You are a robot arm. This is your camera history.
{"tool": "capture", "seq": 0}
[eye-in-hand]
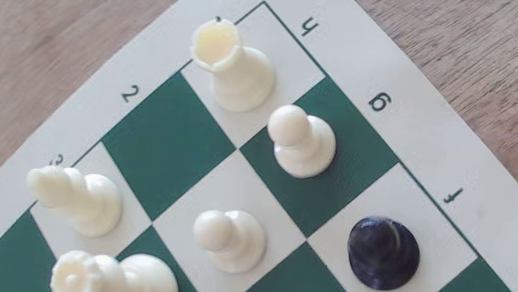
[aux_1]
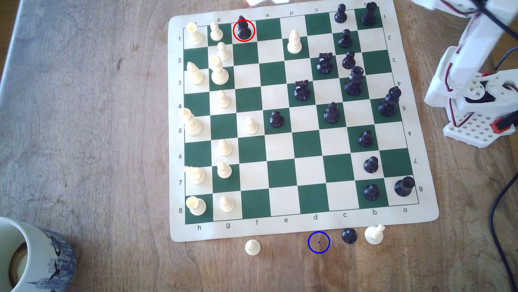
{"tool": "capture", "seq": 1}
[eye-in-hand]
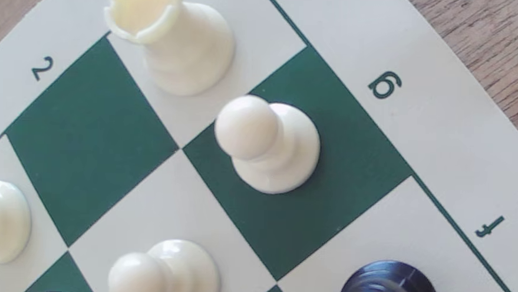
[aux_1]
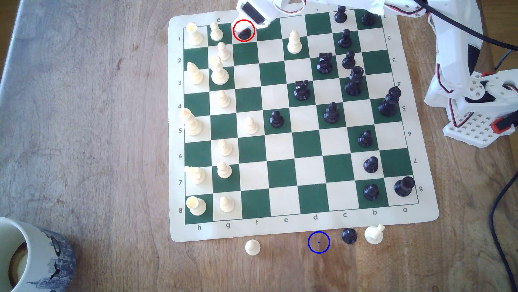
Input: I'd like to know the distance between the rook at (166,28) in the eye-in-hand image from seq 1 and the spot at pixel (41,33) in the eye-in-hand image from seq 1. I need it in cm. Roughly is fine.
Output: 6 cm
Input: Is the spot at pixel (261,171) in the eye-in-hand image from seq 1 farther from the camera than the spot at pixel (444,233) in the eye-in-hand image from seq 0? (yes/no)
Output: No
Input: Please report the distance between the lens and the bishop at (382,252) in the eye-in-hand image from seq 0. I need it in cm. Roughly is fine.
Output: 20 cm
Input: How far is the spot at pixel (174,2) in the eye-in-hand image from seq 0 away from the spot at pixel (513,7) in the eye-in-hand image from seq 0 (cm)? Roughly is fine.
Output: 12 cm
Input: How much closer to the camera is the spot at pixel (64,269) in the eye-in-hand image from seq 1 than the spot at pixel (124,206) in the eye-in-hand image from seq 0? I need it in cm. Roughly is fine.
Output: 7 cm
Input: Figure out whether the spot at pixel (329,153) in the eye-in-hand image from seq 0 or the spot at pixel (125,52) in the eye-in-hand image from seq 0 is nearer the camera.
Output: The spot at pixel (329,153) in the eye-in-hand image from seq 0
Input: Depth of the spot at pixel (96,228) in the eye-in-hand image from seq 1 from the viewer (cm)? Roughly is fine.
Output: 17 cm
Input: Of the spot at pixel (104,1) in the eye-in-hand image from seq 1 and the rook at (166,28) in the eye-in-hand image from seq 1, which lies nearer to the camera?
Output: The rook at (166,28) in the eye-in-hand image from seq 1
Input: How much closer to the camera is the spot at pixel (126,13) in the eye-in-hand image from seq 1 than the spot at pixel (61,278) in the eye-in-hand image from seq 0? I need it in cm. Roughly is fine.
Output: 5 cm
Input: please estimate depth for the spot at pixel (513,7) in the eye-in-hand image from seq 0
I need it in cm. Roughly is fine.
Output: 23 cm
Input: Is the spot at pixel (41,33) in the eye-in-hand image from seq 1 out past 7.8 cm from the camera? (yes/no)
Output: Yes
